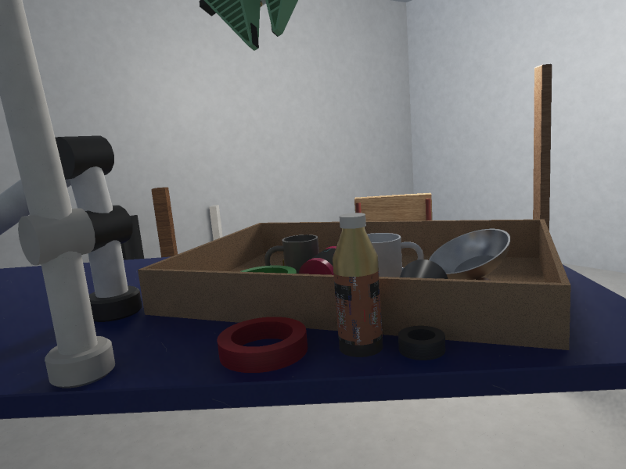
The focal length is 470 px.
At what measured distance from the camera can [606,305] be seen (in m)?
0.63

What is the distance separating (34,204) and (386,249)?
0.50 meters

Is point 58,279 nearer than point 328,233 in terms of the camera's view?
Yes

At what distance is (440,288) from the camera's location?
55.6 cm

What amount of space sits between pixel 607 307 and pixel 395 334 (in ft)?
0.96

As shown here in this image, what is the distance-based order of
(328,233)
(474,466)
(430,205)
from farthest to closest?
(430,205) > (474,466) > (328,233)

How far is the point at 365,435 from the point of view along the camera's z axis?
1.87m

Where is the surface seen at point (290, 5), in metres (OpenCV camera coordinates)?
(-0.013, -0.134, 0.273)

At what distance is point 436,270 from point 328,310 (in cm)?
16.0

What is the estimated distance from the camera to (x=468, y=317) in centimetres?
55.1

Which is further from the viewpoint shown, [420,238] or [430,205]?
[430,205]

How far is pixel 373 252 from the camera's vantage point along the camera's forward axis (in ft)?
1.74

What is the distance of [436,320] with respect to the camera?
56.6 cm

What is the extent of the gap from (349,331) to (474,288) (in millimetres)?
154

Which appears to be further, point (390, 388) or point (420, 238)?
point (420, 238)

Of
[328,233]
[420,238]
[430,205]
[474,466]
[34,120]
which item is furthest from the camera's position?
[430,205]

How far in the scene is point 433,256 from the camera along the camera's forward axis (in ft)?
2.41

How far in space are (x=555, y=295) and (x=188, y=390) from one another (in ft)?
1.36

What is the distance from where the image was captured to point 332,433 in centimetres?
190.3

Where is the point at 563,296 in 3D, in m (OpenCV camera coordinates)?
(0.273, 0.068, 0.506)

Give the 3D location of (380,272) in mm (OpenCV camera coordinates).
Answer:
(112, 63, 768)

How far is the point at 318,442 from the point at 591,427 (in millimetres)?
1064

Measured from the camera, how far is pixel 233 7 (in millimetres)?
287
